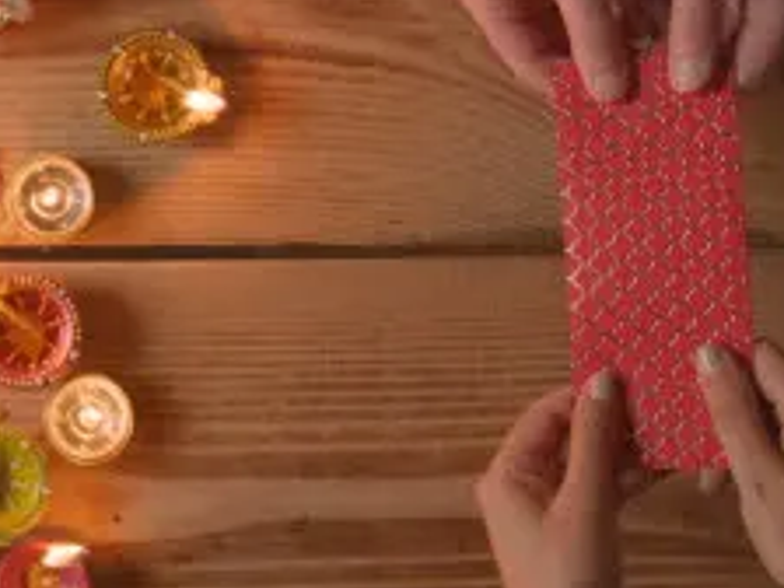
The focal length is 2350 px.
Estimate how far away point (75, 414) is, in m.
1.074
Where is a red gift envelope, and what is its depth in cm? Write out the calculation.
Pixel: (656, 250)
Edges: (645, 57), (677, 470)
Size in the image = sqrt((677 - 645)**2 + (470 - 57)**2) = 414 px
Real size ~ 16.9 cm
Distance from the camera = focal length * real size / size in the image = 2350 * 16.9 / 414 = 95.9 cm
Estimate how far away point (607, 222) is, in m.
0.960
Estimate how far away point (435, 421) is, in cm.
107.0
